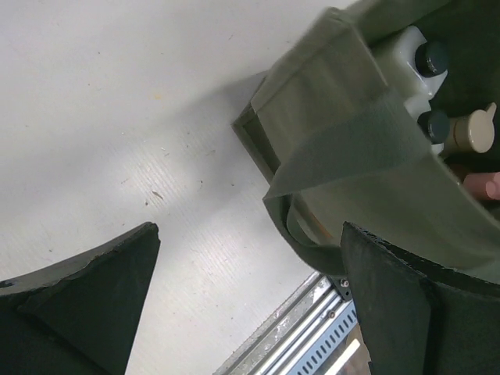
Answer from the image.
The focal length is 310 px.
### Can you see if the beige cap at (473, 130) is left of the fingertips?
no

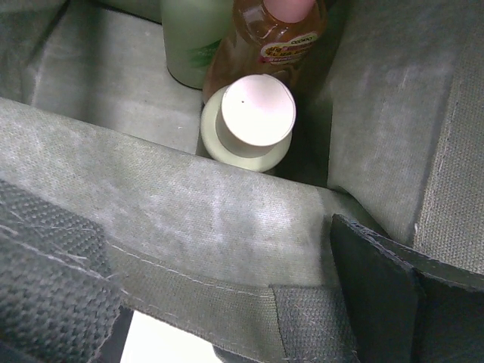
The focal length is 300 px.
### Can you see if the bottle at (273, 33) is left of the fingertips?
no

